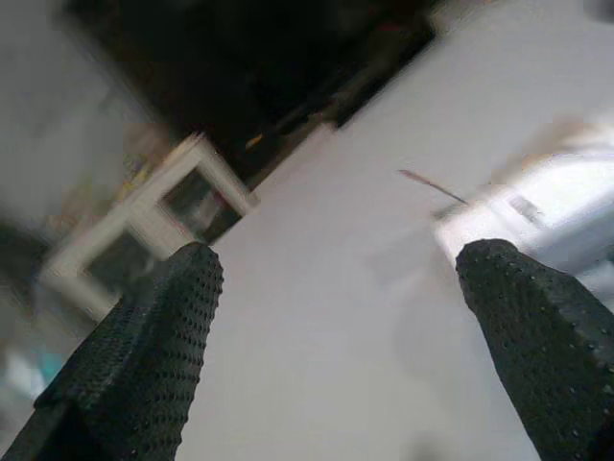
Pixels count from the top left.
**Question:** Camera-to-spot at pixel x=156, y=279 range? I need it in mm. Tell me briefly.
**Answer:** It's 80 millimeters away.

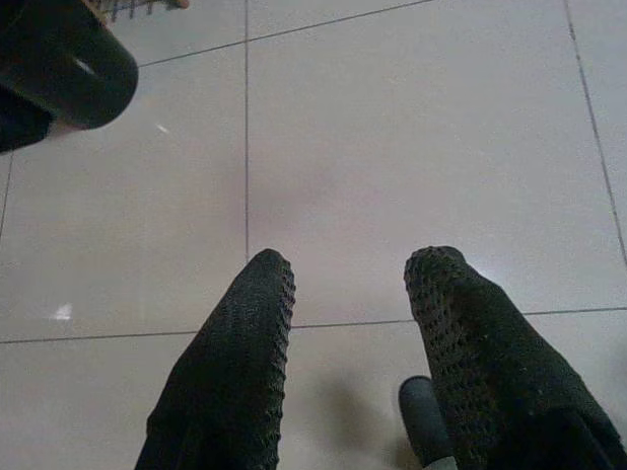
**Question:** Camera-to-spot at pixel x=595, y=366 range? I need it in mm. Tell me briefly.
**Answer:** It's 542 millimeters away.

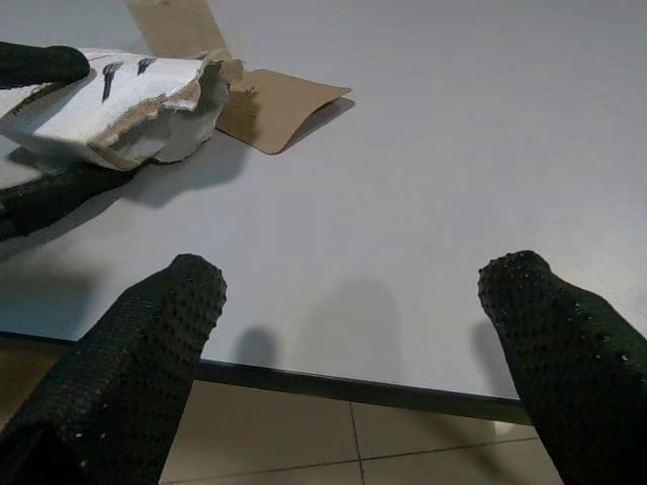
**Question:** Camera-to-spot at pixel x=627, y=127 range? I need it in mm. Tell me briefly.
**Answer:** It's 199 millimeters away.

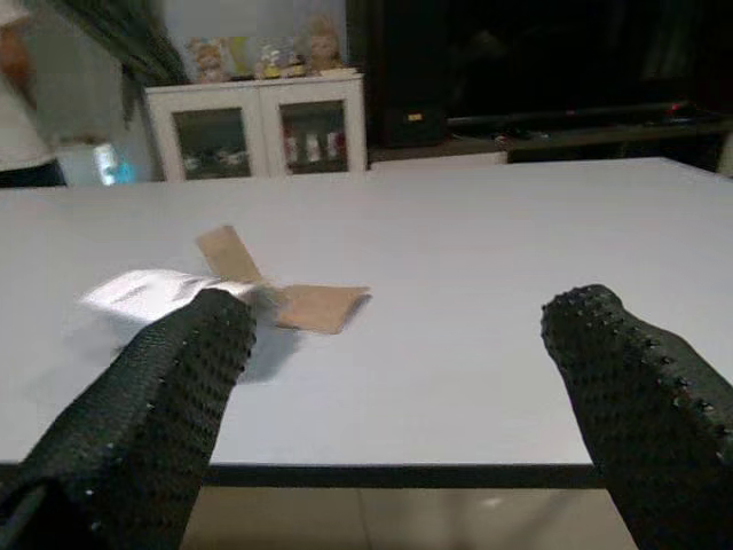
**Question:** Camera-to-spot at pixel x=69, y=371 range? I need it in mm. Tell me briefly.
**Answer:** It's 298 millimeters away.

